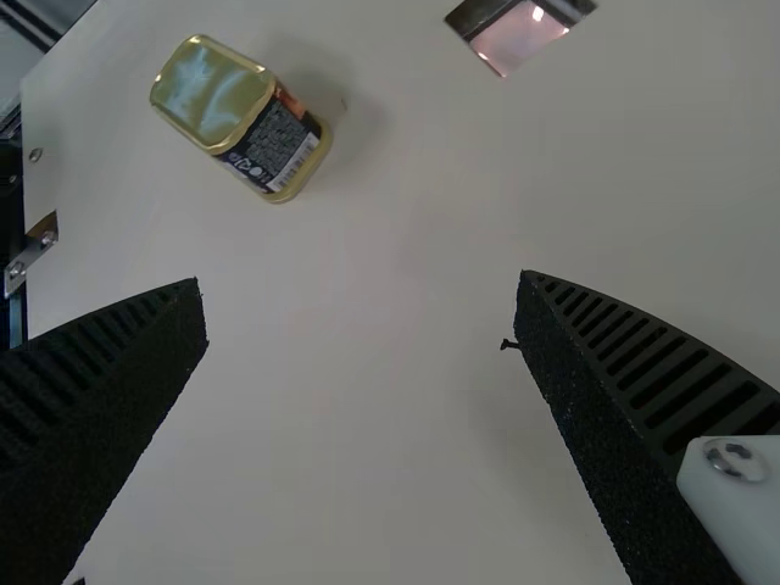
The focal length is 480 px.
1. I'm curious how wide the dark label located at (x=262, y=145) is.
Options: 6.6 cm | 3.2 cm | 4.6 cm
4.6 cm
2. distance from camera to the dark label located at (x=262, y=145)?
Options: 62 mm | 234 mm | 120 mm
234 mm
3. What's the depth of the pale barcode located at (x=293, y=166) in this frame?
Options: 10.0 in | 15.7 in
10.0 in
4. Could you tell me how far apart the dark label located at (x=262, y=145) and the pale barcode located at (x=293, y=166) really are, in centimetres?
2.3 cm
